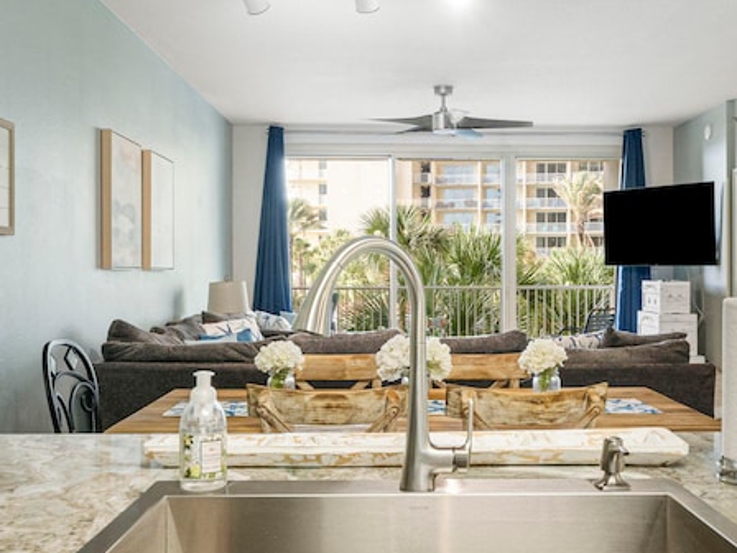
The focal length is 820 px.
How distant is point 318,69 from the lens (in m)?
5.84

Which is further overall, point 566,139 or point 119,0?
point 566,139

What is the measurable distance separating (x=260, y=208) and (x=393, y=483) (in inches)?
286

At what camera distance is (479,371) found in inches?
123

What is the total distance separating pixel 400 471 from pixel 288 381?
1566 millimetres

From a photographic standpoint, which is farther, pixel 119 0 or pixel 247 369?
pixel 119 0

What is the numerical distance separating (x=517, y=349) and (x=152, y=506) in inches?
105

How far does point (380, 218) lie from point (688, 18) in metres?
4.53

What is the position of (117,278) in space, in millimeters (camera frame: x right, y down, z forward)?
(-1417, 14, 4769)

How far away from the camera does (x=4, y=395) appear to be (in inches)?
132

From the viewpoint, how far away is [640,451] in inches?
56.0

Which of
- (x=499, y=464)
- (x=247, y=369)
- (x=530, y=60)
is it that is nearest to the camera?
(x=499, y=464)

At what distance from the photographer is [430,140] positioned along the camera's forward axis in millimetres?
8405

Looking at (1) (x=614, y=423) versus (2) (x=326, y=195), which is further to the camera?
(2) (x=326, y=195)

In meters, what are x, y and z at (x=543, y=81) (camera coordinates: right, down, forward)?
(1.33, -1.48, 6.17)

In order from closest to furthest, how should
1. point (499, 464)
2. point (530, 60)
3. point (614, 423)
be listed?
1. point (499, 464)
2. point (614, 423)
3. point (530, 60)

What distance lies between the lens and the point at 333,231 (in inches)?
347

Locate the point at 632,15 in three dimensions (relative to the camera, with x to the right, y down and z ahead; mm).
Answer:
(1468, -1451, 4487)

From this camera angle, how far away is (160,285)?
18.7ft

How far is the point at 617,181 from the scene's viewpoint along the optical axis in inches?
338

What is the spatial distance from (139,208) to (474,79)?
264 centimetres

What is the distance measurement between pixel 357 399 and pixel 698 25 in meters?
3.69

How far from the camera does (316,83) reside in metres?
6.29
